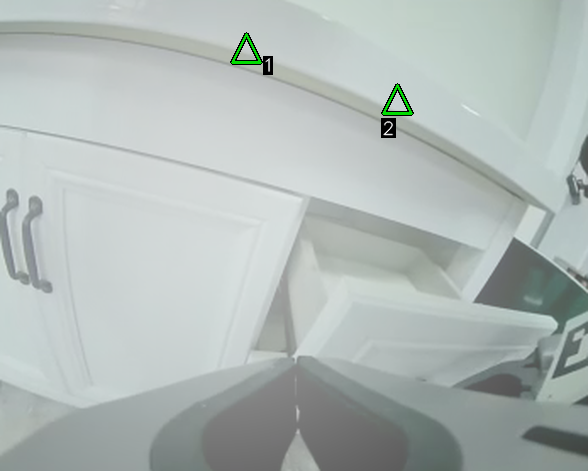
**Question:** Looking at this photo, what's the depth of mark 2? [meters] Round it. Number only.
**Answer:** 0.19

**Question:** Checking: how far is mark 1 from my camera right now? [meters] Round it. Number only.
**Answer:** 0.16

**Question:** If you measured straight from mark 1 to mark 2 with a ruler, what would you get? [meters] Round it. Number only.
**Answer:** 0.13

